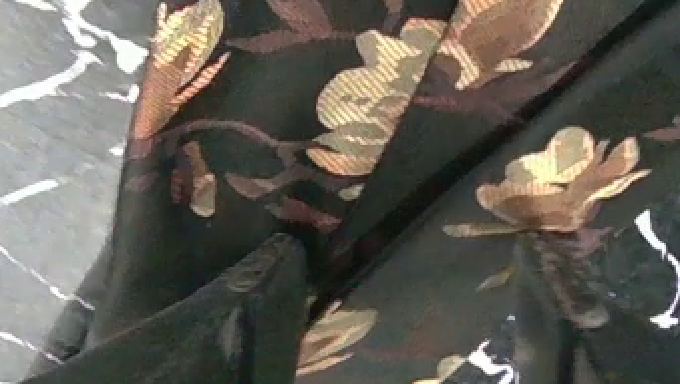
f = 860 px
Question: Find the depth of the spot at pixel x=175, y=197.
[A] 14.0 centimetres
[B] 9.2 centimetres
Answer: A

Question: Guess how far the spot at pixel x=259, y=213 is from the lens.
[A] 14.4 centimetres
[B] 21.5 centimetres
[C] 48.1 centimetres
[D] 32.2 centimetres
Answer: A

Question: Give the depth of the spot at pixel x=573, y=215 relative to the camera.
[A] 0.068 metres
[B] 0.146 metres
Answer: B

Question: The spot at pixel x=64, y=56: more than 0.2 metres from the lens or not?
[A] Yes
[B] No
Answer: B

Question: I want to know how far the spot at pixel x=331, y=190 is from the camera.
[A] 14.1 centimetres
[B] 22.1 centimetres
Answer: A

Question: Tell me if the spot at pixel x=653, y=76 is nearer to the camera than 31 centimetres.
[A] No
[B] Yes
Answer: B

